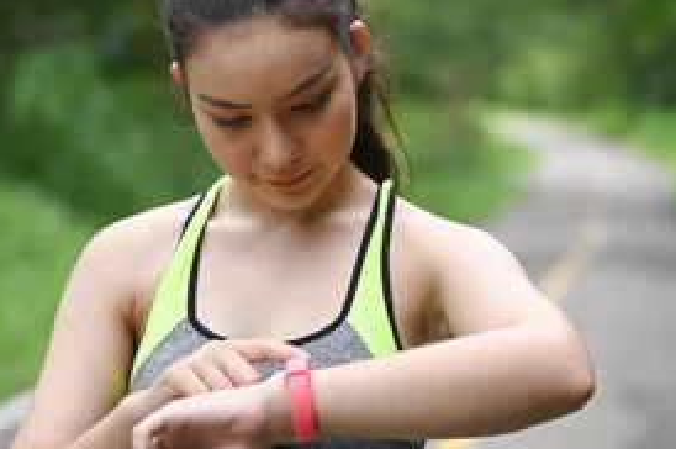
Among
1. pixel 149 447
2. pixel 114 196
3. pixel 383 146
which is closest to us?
pixel 149 447

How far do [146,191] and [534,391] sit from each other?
19.1 metres

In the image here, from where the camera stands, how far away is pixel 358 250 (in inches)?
82.8

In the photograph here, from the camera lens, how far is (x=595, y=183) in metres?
45.5

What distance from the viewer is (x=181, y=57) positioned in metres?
2.06

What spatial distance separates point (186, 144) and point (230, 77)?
66.0ft

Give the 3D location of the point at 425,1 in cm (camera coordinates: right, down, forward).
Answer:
(193, -493, 4287)

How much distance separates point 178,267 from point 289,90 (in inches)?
9.9

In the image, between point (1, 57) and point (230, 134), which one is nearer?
point (230, 134)

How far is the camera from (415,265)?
210 centimetres

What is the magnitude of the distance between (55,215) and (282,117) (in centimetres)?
1563

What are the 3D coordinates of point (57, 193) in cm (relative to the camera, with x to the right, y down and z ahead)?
(-296, -33, 2061)

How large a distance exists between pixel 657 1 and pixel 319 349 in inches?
1358

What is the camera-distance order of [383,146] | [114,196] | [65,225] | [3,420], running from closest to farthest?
[383,146] < [3,420] < [65,225] < [114,196]

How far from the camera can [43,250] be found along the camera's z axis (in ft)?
53.1

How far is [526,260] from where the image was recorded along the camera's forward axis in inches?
873

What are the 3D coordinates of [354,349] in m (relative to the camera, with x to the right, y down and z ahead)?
(0.02, 0.13, 2.03)

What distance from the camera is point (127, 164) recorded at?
20.8 metres

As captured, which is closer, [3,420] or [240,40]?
[240,40]

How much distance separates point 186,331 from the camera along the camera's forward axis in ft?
6.77

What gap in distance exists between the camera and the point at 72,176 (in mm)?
20731

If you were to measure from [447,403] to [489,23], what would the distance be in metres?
43.3

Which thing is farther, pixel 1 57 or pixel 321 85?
pixel 1 57
